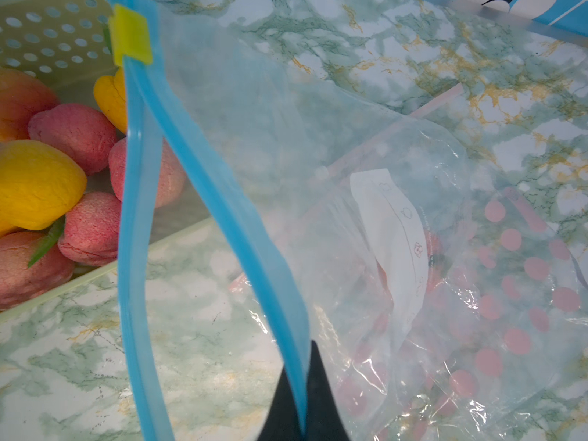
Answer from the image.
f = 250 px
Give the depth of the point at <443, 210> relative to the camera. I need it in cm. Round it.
Depth: 34 cm.
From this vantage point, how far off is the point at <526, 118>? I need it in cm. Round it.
Maybe 37 cm.
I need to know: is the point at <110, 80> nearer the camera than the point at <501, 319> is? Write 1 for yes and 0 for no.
1
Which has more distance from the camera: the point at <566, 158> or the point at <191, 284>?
That's the point at <566, 158>.
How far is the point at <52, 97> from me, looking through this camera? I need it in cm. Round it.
The camera is 24 cm from the point at <52, 97>.
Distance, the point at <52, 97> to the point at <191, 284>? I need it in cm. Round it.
They're about 22 cm apart.
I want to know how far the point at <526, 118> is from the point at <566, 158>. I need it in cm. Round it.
Just about 9 cm.
